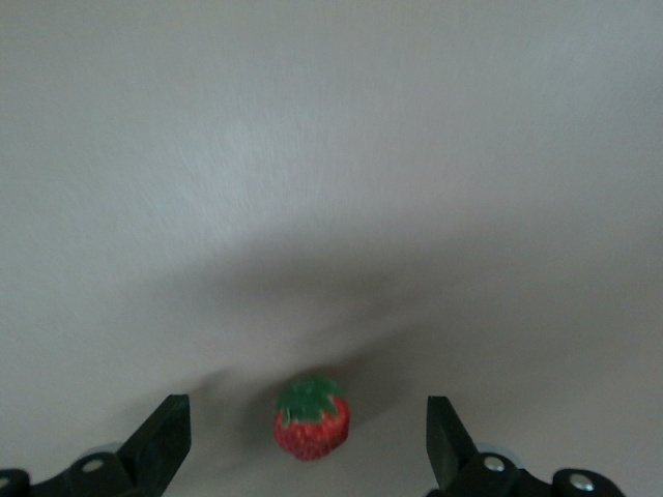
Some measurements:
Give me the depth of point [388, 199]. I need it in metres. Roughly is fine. about 0.18 metres
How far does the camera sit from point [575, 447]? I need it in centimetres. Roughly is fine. about 19 centimetres
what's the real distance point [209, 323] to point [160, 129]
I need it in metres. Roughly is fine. about 0.08 metres
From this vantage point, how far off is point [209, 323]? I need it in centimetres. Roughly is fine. about 17 centimetres
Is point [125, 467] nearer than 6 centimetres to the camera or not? no
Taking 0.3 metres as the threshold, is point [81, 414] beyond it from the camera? no
